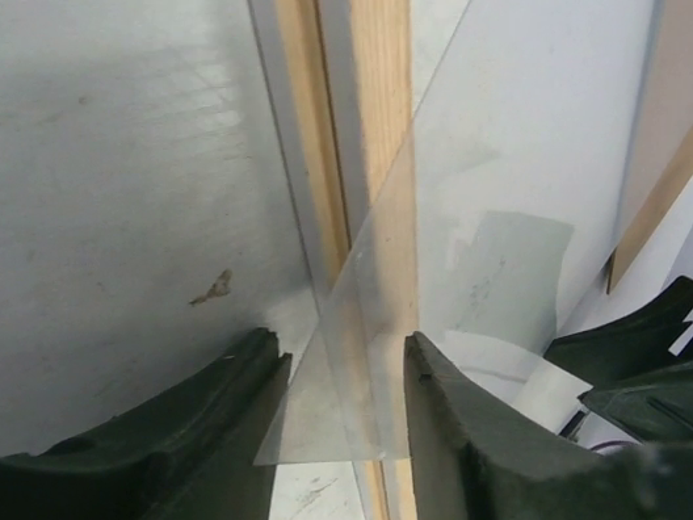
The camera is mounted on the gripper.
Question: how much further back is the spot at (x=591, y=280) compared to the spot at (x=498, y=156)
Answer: about 19.8 centimeters

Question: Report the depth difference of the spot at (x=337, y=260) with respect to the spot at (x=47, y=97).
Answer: about 6.7 centimeters

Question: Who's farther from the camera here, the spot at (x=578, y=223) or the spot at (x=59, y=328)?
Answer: the spot at (x=578, y=223)

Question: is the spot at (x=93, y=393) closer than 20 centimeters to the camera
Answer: yes

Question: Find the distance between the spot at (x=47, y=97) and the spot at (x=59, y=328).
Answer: about 4.2 centimeters

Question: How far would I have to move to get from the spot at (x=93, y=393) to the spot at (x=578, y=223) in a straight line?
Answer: about 26.8 centimeters

